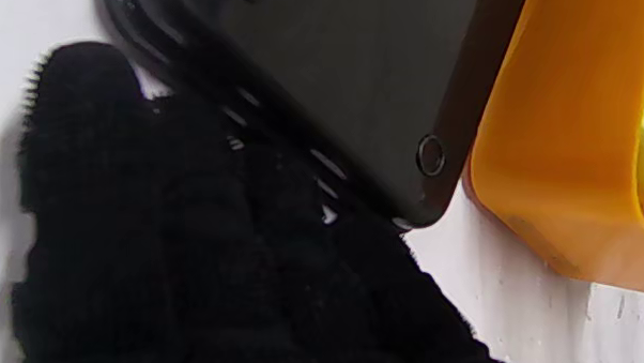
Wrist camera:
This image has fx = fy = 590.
Input: What's the range from the camera to the spot at (487, 207), in inches? Leave out the unit.
Output: 8.5
Input: Determine the additional camera distance of the spot at (491, 221) over the spot at (321, 144). Use inches. Leave out the unit.
Output: 3.9
Input: How far back from the lens is the spot at (457, 196), in inches? Leave out the unit.
Output: 8.3
Input: Estimate the distance between the camera and the spot at (449, 182). Use inches. Leave out the unit.
Output: 6.0
Input: Is it the spot at (328, 111) or the spot at (641, 41) that's closer to the camera?
Output: spot at (328, 111)
